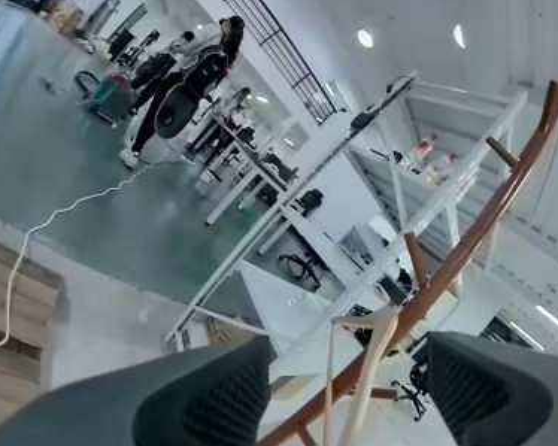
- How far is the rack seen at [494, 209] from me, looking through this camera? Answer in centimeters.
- 24.2 cm.
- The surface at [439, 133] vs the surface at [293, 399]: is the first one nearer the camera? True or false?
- True.
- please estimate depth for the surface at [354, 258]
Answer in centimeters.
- 122.8 cm.
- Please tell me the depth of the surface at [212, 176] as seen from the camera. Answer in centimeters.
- 262.0 cm.
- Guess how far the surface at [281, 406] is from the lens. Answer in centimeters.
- 104.4 cm.
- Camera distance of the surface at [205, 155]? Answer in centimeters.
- 429.7 cm.
